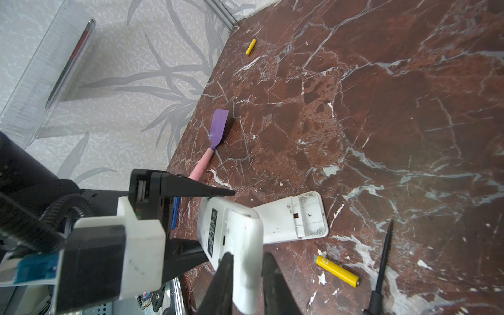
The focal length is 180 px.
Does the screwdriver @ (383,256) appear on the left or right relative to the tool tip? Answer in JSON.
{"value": "right"}

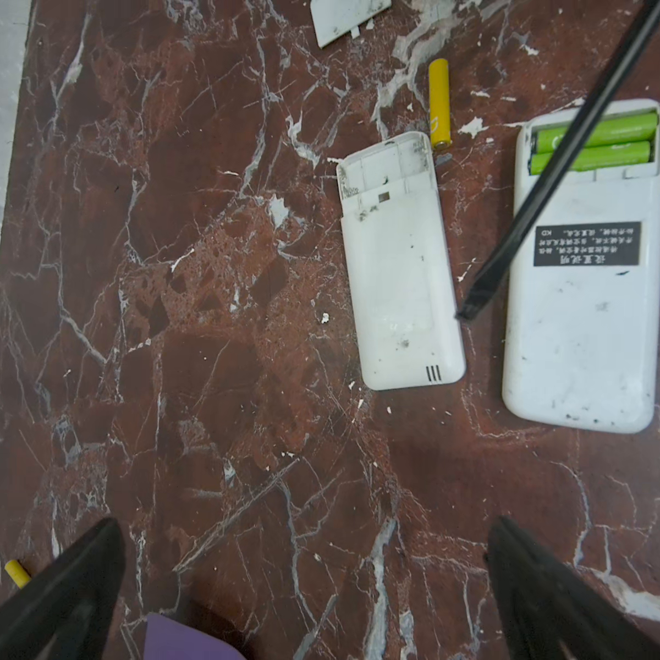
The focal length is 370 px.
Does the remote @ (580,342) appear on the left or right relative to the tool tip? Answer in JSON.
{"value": "right"}

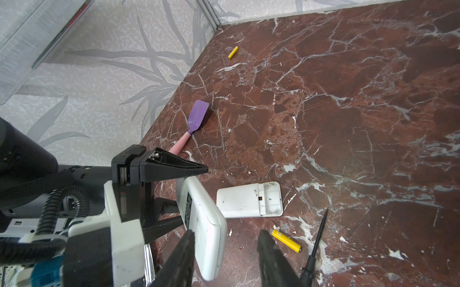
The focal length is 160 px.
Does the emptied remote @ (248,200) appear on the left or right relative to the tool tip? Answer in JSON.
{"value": "right"}

